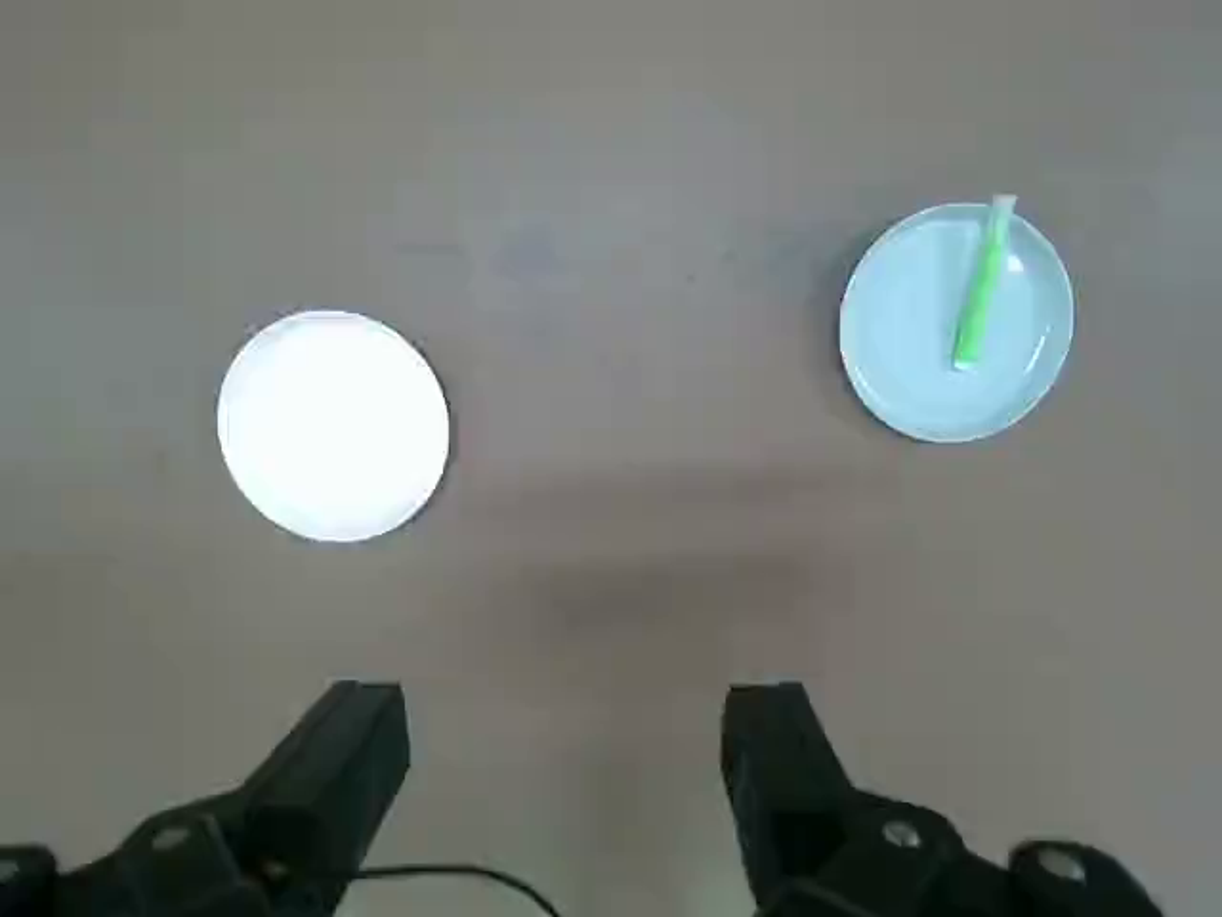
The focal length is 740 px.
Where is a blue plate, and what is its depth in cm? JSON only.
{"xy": [900, 352], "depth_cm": 58.9}
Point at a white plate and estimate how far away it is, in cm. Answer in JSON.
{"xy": [333, 425], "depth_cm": 59.3}
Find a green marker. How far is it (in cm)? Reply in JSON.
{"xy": [980, 283], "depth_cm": 57.2}
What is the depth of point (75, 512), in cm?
60.7
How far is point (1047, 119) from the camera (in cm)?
57.0
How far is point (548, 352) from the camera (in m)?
0.592
